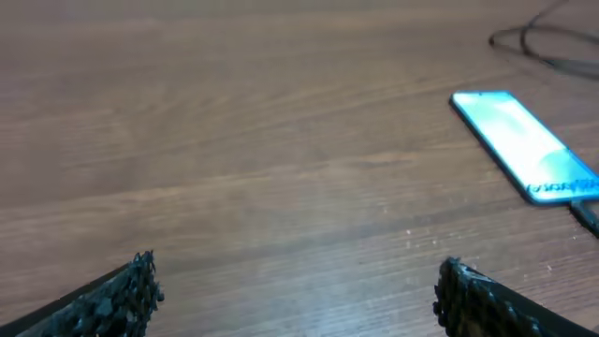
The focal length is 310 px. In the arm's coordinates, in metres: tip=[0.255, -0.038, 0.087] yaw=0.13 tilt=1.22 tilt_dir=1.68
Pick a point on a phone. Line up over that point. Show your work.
Phone: at (552, 178)
Spot straight below the gripper: below the image
Offset right in the image ≈ 0.226 m
Offset up in the image ≈ 0.135 m
Image right, in the arm's axes = (cos(yaw), sin(yaw)) = (cos(0.13), sin(0.13)) = (0.992, 0.130)
Image up, in the arm's axes = (-sin(yaw), cos(yaw)) = (-0.130, 0.992)
Move = offset right × image right + offset up × image up = 0.226 × (0.992, 0.130) + 0.135 × (-0.130, 0.992) = (0.207, 0.163) m
Goal = tip + move = (0.255, -0.038) + (0.207, 0.163) = (0.462, 0.125) m
Length of the move = √(0.207² + 0.163²) = 0.263 m
Already lined up (within 0.02 m)? 0.263 ≥ 0.02, so no
